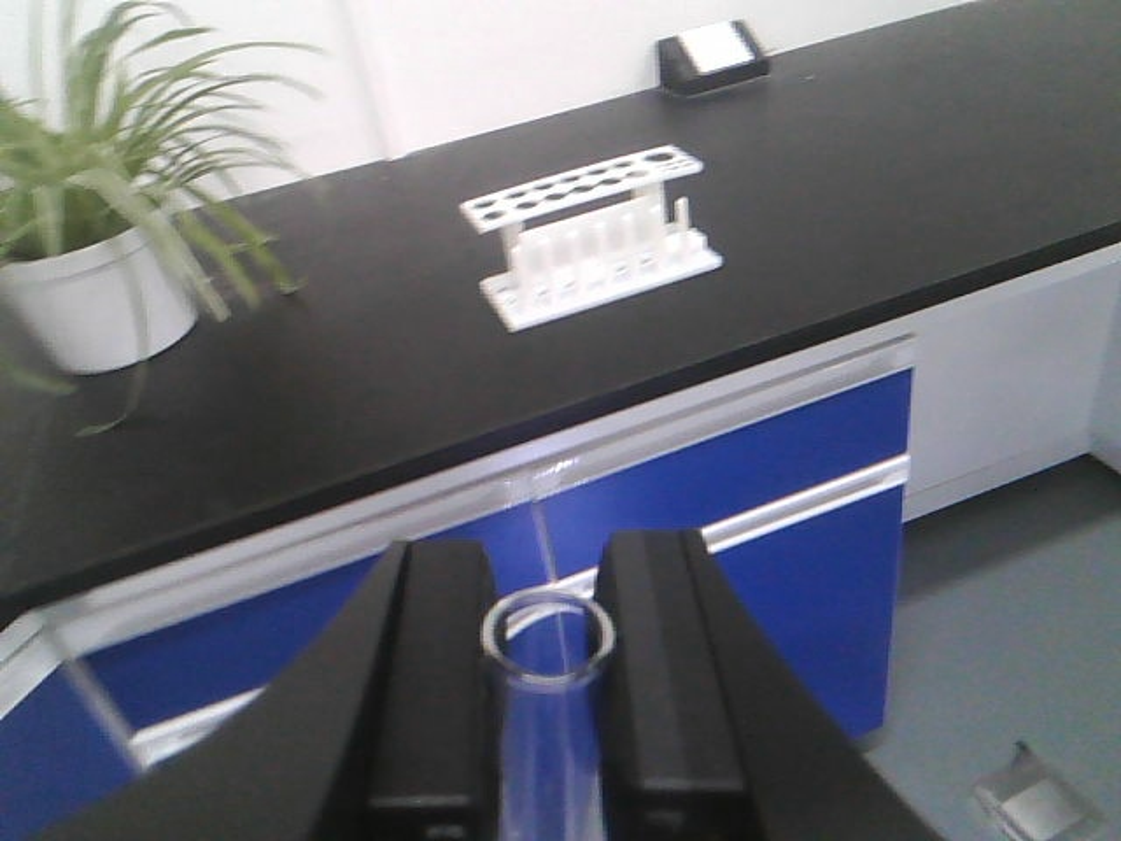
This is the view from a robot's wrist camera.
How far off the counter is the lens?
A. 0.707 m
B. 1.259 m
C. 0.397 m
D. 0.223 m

C

